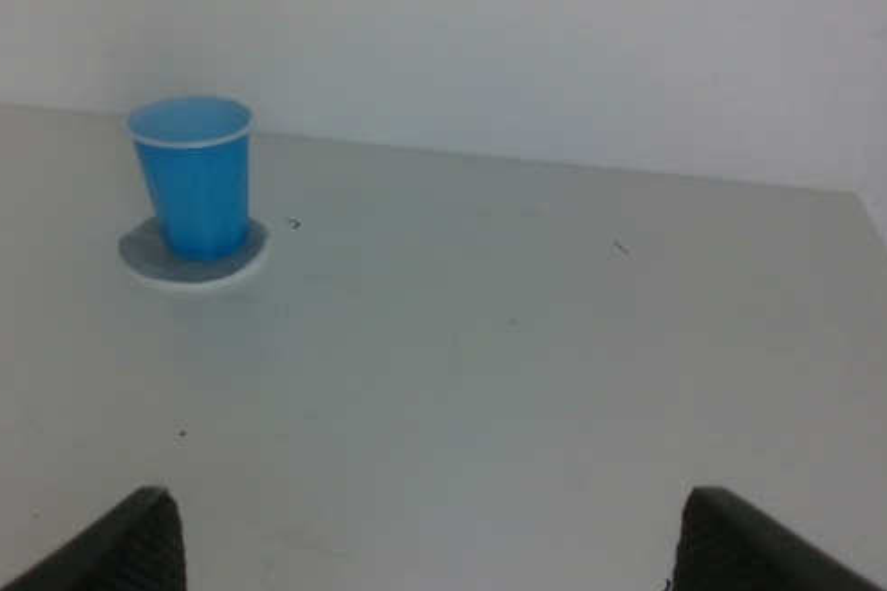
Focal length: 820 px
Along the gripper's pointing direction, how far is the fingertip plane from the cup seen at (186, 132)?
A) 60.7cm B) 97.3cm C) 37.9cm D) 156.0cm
C) 37.9cm
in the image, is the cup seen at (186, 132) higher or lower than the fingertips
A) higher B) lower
A) higher
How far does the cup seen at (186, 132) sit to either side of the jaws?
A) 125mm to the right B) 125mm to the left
B) 125mm to the left
